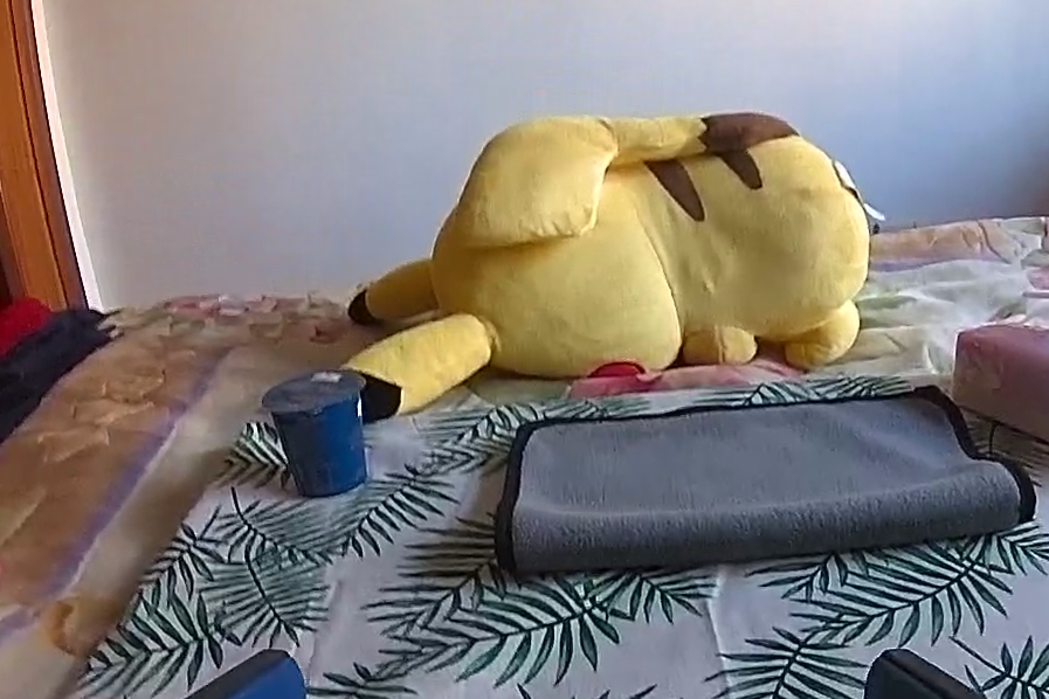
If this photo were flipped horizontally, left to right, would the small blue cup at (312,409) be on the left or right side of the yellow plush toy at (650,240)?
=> Right.
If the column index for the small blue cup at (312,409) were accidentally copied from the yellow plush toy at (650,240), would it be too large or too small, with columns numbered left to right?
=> Too large.
